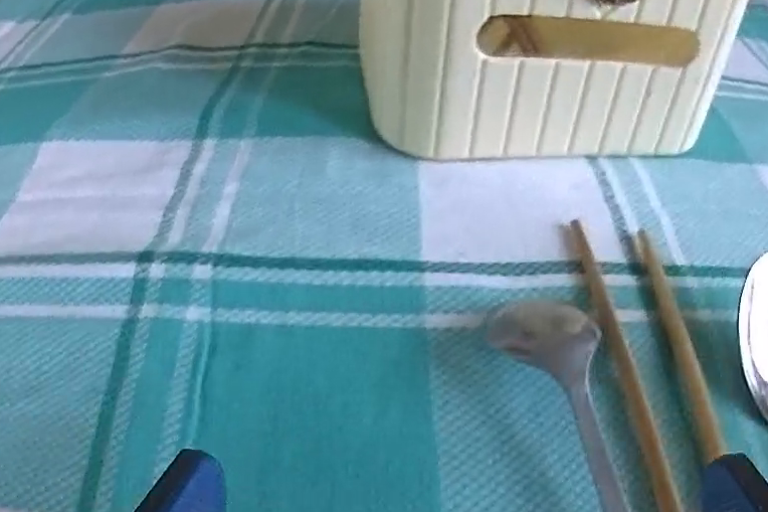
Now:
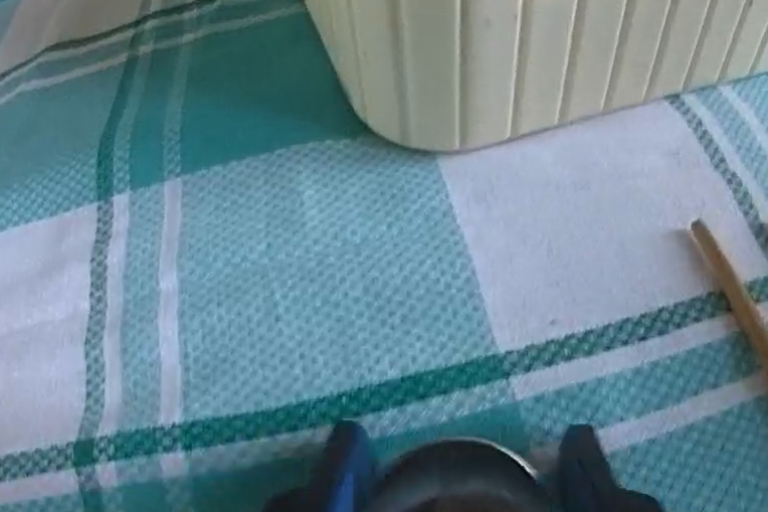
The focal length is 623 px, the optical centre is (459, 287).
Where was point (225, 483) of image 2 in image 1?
[231, 287]
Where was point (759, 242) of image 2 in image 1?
[621, 244]
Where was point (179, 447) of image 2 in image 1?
[210, 263]
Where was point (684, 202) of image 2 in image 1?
[572, 211]
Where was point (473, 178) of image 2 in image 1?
[437, 174]
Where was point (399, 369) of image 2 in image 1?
[358, 254]
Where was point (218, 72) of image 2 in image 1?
[292, 88]
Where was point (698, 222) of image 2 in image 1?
[575, 221]
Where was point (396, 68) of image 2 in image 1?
[402, 93]
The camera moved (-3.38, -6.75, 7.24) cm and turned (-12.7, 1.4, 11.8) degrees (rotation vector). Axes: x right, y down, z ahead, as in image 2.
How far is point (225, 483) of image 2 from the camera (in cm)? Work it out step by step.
Match in image 1: (231, 287)
Lens distortion: too large to triangulate
Estimated depth ~ 12.0 cm
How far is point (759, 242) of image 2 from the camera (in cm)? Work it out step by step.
Match in image 1: (621, 244)
Lens distortion: too large to triangulate
Estimated depth ~ 15.4 cm
